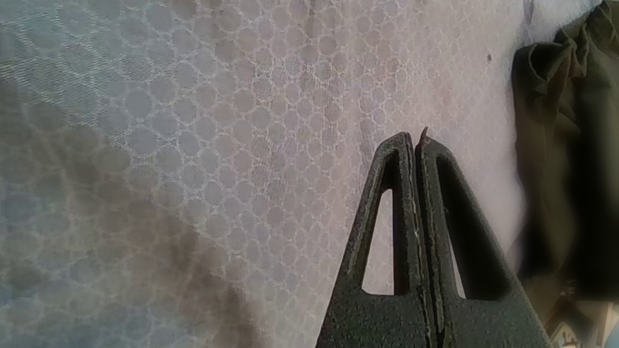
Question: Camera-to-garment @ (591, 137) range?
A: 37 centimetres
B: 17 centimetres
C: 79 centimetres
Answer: A

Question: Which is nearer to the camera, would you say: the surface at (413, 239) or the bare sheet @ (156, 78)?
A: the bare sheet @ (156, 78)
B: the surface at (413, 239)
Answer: B

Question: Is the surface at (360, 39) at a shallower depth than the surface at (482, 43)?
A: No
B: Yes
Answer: B

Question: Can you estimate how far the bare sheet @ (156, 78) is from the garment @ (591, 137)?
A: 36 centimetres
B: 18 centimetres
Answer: A

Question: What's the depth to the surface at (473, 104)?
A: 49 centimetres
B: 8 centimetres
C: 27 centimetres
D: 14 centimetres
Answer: C

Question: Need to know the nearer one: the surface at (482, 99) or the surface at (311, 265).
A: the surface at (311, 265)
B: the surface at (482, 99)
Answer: A

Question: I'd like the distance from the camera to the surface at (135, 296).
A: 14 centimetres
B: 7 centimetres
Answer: A

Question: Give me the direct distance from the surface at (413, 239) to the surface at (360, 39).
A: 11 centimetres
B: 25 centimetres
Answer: A

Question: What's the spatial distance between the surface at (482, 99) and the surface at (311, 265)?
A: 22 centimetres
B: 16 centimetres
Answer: B

